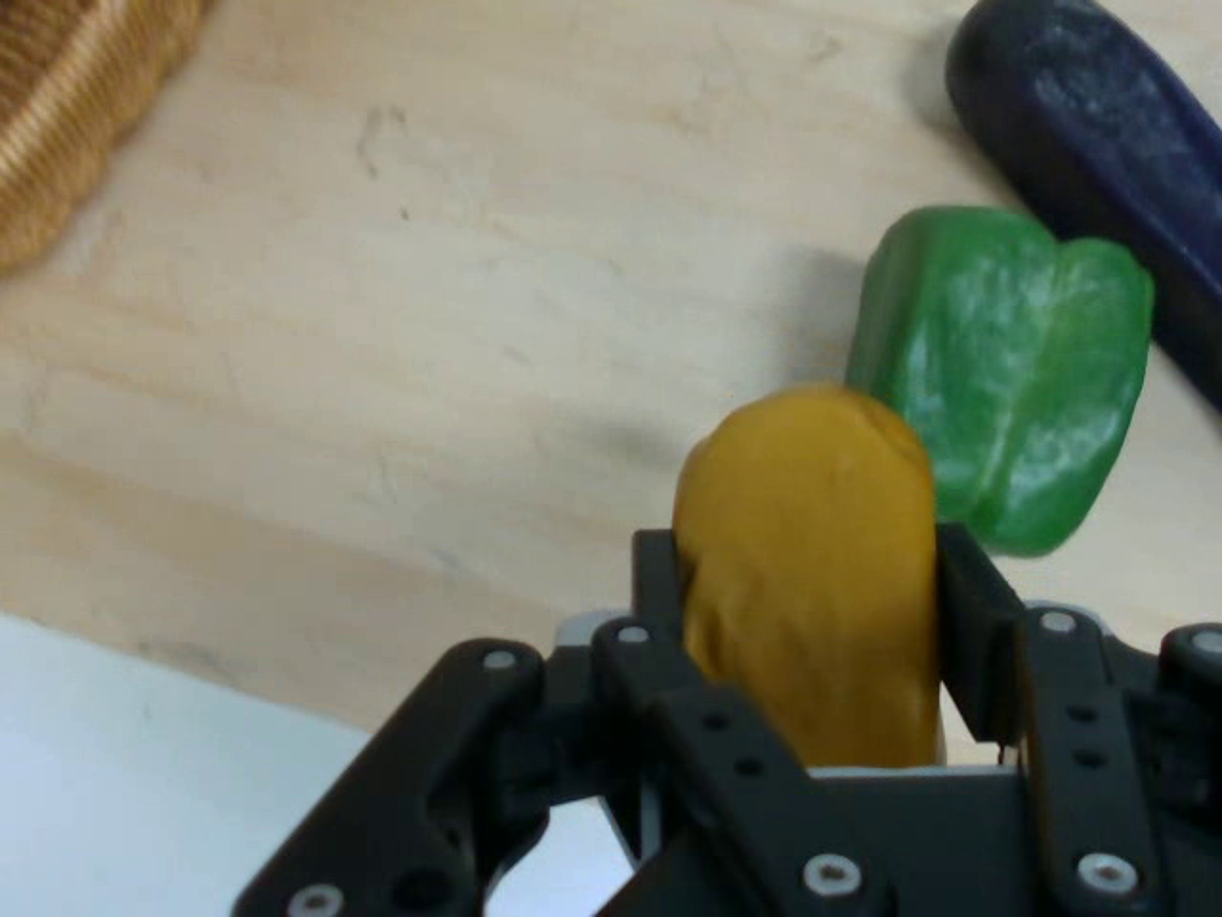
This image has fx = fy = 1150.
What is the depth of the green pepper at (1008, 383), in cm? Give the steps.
Actual size ≈ 6.7 cm
Endpoints: (855, 336), (1128, 421)
Size in the image = √((1128 − 855)² + (421 − 336)²) = 286 px
Depth = focal length × actual size ÷ size in the image = 1150 × 6.7 ÷ 286 = 26.9 cm
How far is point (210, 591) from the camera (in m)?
0.315
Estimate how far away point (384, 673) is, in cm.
31.3
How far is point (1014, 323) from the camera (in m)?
0.266
